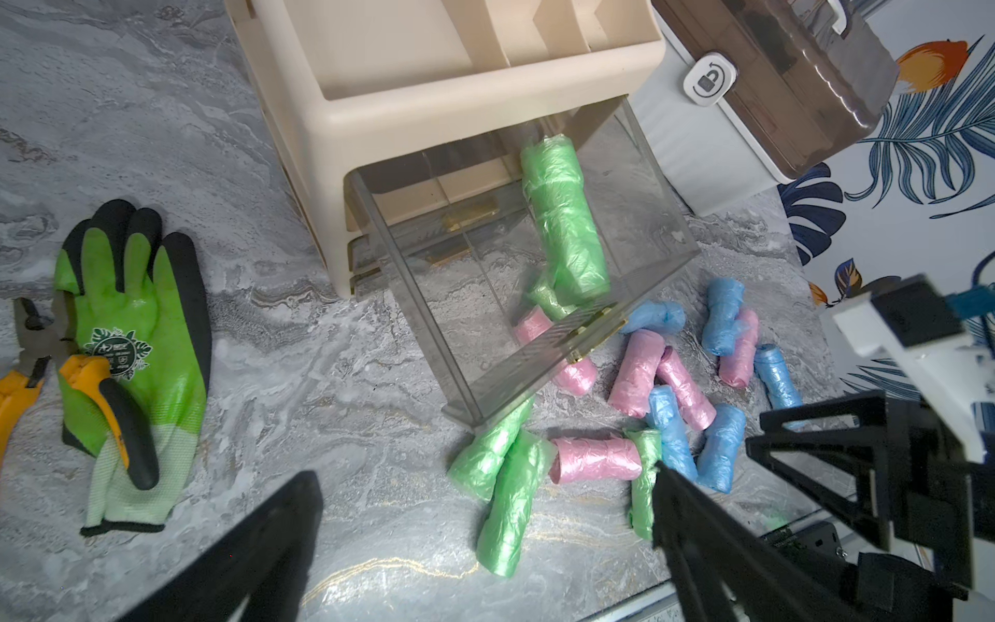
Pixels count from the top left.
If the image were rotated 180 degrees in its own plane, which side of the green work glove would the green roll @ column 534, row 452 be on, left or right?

Left

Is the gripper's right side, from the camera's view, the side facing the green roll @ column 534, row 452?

Yes

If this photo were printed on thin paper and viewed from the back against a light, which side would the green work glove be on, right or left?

Right

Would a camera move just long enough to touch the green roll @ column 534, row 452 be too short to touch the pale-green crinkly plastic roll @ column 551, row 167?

No

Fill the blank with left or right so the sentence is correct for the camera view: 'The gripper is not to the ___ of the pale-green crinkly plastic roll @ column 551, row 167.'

Right

